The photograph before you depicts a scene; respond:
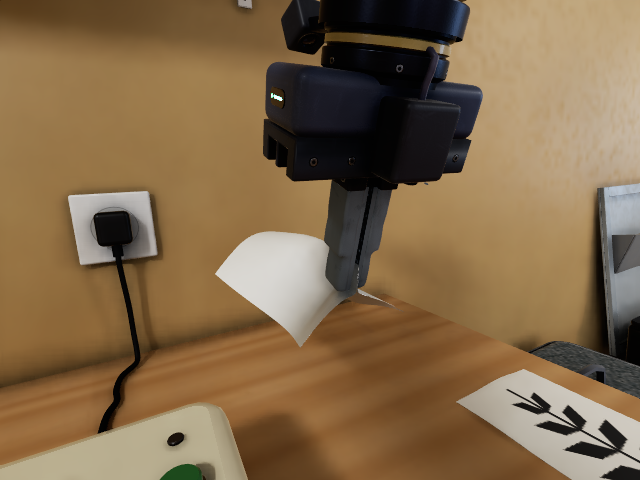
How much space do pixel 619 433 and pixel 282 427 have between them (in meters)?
0.263

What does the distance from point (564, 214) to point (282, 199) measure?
78.3cm

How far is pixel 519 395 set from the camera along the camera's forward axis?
296mm

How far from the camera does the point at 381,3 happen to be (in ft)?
0.419

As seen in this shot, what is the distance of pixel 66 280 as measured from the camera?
0.391 m

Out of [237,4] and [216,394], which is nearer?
[216,394]

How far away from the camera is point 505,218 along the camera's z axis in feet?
2.451

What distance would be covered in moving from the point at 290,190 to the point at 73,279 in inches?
11.92

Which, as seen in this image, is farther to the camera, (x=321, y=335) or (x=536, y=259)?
(x=536, y=259)

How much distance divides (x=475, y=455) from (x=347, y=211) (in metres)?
0.207

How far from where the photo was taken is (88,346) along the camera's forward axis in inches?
16.07

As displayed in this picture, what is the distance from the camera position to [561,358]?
2.396 ft

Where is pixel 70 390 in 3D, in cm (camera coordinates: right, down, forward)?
(-27.4, 16.5, 35.7)

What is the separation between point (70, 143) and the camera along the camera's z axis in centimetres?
37.8

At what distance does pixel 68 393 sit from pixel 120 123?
0.313m

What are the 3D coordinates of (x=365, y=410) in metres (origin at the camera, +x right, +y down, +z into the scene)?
(0.041, 0.155, 0.295)

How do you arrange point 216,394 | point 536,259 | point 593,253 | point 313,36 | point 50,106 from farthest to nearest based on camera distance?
point 593,253 > point 536,259 > point 50,106 > point 216,394 > point 313,36

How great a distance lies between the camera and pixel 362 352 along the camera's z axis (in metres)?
0.398

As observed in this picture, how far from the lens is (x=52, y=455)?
16.0 cm

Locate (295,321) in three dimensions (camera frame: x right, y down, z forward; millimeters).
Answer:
(-18, 61, 245)

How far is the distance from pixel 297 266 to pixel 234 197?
0.245 meters

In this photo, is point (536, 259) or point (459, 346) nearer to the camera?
point (459, 346)

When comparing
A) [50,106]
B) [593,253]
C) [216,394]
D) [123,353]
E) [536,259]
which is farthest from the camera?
[593,253]
